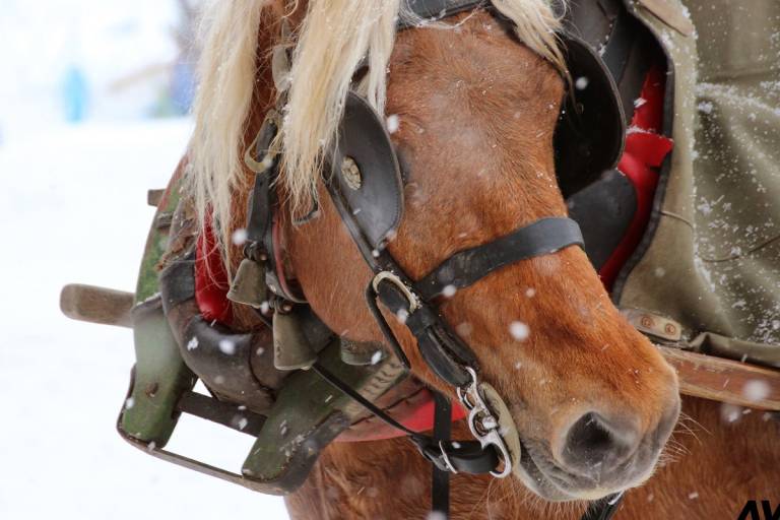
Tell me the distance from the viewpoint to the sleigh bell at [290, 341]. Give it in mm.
1596 mm
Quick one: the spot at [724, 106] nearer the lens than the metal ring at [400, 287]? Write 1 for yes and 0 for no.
0
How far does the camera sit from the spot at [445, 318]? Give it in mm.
1413 mm
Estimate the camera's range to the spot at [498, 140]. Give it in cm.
140.0 cm
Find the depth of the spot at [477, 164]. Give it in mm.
1390 mm
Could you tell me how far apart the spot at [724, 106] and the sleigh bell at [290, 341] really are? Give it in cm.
59.6 cm
